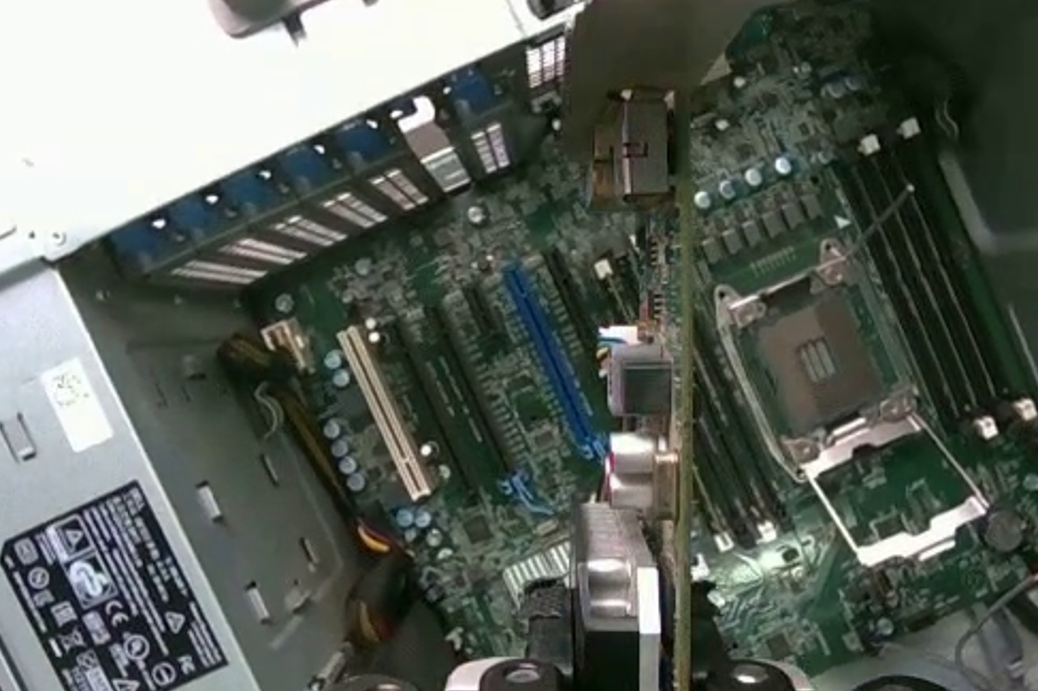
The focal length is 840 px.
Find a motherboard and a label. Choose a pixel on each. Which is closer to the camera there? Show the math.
Motherboard: at (450, 338), depth ≈ 39.4 cm
Label: at (94, 574), depth ≈ 25.8 cm
Compare the depths: 25.8 < 39.4
Closer: label
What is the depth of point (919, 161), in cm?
39.8
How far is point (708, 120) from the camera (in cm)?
39.9
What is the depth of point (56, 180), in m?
0.256
